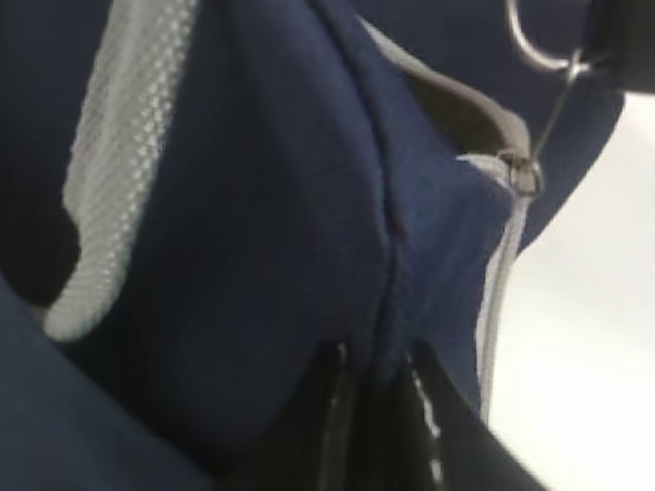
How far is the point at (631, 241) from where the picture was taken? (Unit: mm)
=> ~416 millimetres
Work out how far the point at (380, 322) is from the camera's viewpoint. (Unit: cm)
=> ~10.0 centimetres
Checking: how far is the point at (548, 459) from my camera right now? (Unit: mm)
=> ~334 millimetres
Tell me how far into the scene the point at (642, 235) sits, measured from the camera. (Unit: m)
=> ~0.420 metres
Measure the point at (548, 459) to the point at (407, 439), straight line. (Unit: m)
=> ~0.269 metres
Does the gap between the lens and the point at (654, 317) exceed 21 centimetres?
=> Yep
